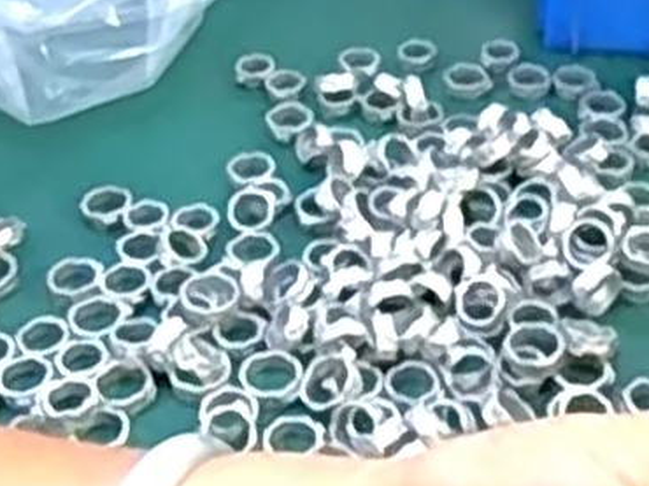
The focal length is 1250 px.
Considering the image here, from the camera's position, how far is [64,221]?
0.57m

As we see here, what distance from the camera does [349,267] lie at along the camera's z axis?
513mm

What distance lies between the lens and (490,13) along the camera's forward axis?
0.70m

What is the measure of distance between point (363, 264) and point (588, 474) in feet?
0.97

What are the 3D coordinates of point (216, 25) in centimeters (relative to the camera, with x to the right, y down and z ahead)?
(-5.9, -12.0, 68.6)

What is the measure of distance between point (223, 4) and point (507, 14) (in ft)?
0.53

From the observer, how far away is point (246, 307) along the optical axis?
504 millimetres

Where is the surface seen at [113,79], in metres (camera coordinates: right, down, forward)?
(-0.104, -0.081, 0.621)

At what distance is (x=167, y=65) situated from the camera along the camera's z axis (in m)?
0.64

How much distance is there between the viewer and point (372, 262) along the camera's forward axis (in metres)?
0.51

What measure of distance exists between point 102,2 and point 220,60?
0.09 metres

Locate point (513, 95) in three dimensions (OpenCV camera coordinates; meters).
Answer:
(0.096, -0.074, 0.627)

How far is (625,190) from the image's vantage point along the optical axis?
0.55 metres

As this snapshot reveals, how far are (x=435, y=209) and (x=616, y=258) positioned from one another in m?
0.08

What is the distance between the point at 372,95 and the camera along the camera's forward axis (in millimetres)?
619

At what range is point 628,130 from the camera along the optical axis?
587 mm
